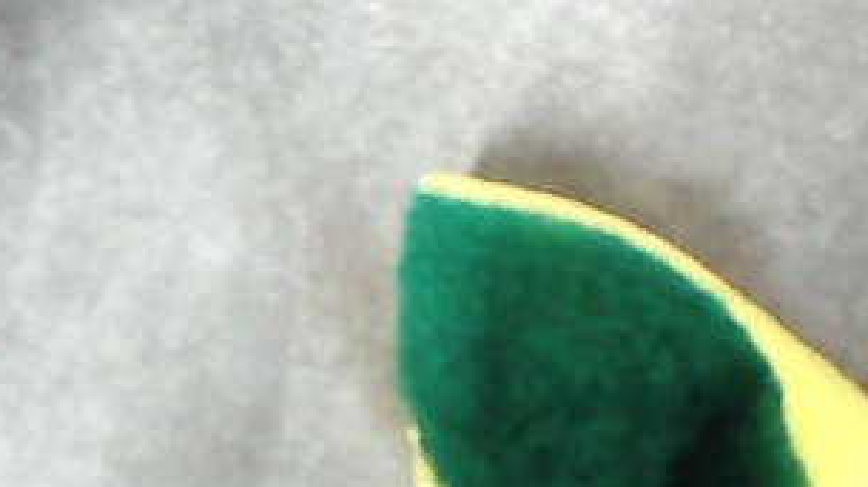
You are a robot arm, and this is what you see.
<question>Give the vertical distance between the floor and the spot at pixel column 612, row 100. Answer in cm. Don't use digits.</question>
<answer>Zero centimetres.</answer>
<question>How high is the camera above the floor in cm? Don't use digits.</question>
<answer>Thirteen centimetres.</answer>
